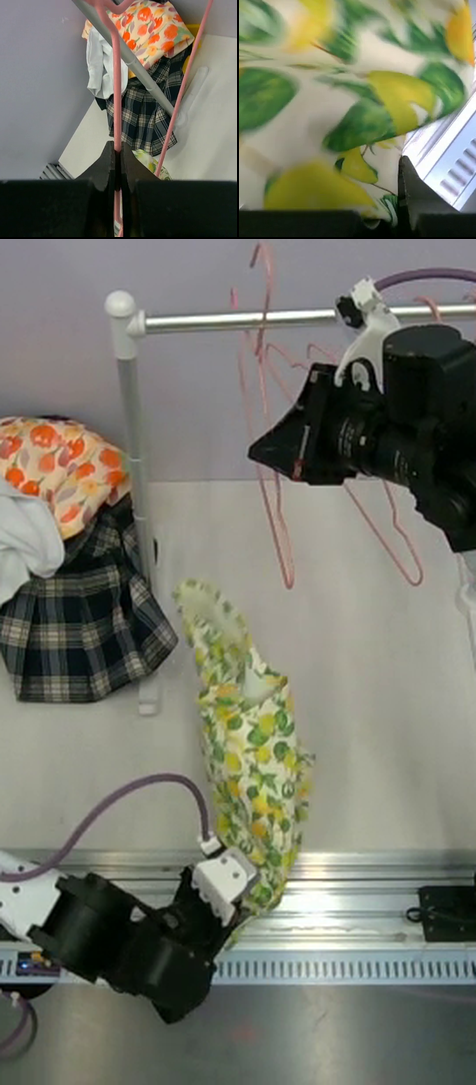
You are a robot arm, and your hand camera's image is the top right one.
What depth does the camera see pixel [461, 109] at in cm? 24.6 centimeters
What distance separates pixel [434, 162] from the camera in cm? 23.5 centimeters
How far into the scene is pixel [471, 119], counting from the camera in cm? 24.5 centimeters
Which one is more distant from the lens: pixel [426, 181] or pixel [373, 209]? pixel [426, 181]
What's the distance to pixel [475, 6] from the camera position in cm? 26.9 centimeters
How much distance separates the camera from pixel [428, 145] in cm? 23.8 centimeters
